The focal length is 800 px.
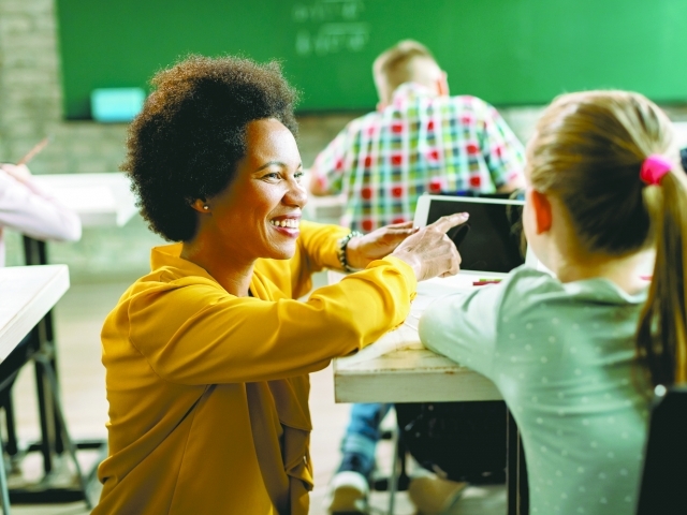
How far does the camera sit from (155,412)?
1.17m

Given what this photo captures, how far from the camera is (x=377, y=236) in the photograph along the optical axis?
5.06ft

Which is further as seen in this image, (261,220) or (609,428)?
(261,220)

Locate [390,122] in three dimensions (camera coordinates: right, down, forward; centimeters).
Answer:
(15, -45, 266)

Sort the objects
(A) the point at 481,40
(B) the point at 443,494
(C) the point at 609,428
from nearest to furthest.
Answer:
(C) the point at 609,428
(B) the point at 443,494
(A) the point at 481,40

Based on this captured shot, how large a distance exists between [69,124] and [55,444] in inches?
92.8

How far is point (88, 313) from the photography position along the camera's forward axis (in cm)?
413

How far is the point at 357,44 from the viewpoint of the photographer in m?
4.39

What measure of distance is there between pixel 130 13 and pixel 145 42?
0.54 feet

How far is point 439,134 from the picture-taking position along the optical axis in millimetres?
2637

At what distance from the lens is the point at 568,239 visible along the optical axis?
1.01 meters

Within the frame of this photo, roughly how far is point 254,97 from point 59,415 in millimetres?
1517

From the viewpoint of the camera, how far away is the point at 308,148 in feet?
15.1

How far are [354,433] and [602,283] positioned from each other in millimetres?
1579

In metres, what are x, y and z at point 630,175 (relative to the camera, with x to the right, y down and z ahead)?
(0.33, -0.10, 0.93)

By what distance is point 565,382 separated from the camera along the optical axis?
0.93 m

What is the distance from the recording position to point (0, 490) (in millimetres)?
1760

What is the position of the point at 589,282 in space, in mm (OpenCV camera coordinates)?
(297, 30, 965)

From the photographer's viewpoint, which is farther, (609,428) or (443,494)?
(443,494)

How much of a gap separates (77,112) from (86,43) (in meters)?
0.38

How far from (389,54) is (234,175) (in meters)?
1.85

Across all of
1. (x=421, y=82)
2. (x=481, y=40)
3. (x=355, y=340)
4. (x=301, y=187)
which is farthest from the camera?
(x=481, y=40)

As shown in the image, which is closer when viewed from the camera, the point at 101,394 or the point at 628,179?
the point at 628,179
